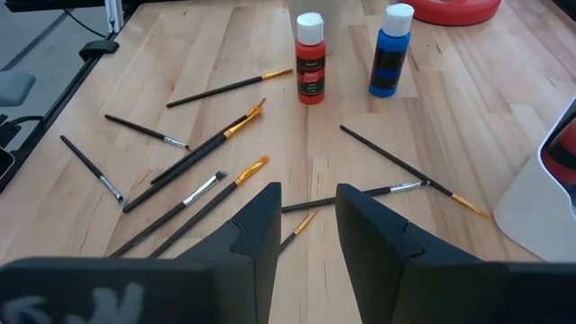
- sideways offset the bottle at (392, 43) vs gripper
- 0.101 m to the right
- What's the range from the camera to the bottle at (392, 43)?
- About 0.302 m
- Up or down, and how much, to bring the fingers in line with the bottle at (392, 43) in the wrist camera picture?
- 0.066 m up
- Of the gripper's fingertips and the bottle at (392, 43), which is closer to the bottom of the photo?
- The gripper's fingertips
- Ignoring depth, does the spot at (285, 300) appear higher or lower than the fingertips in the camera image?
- Lower
